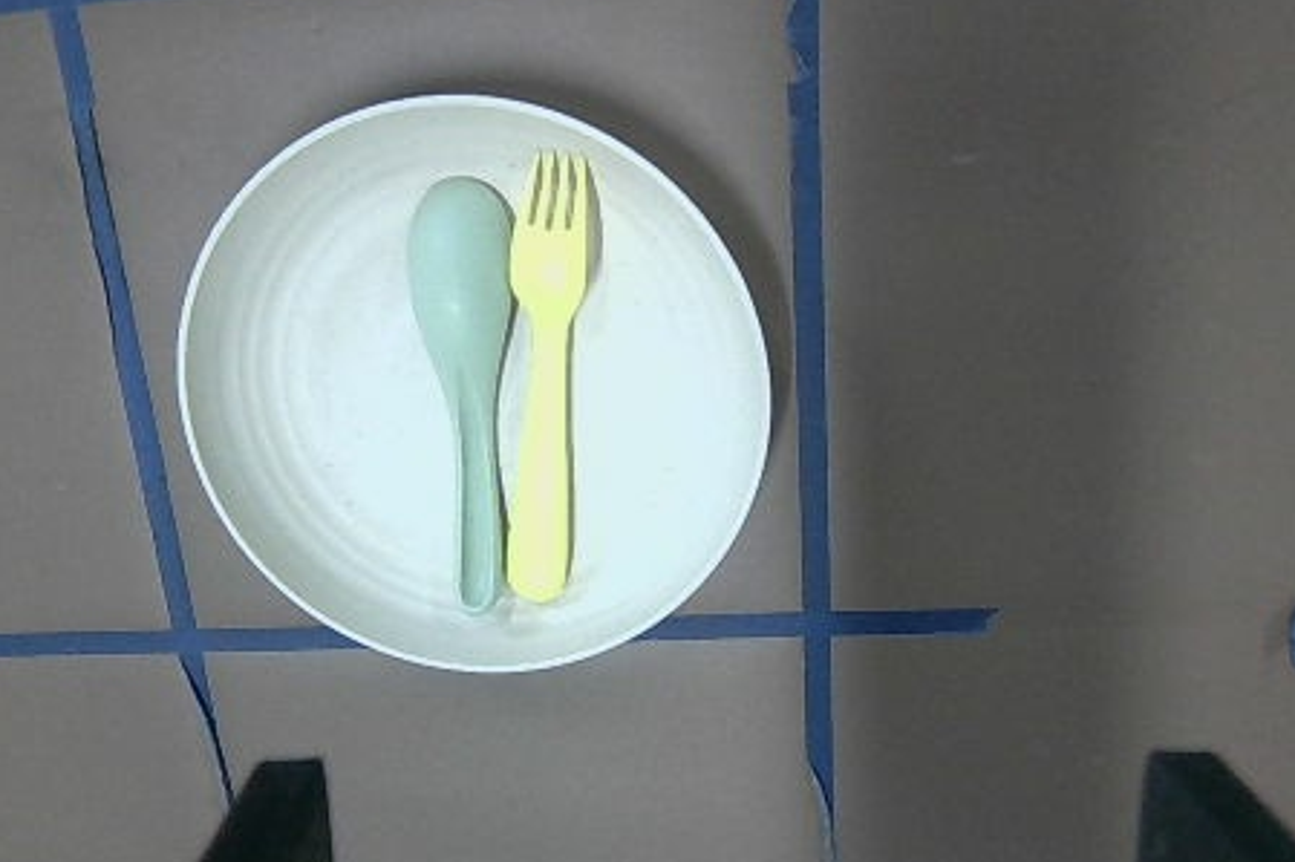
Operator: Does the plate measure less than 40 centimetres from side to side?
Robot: Yes.
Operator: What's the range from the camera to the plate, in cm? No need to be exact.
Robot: Roughly 48 centimetres.
